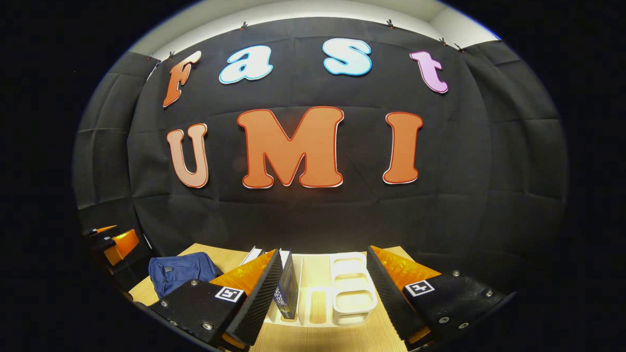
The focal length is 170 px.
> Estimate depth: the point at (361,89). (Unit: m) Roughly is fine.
About 0.61 m.
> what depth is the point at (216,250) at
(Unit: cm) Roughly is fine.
Depth: 70 cm.
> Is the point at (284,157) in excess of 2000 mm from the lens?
nope
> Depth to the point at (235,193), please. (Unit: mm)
693 mm from the camera.
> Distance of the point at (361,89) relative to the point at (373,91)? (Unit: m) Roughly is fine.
About 0.05 m.
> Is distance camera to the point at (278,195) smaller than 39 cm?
nope
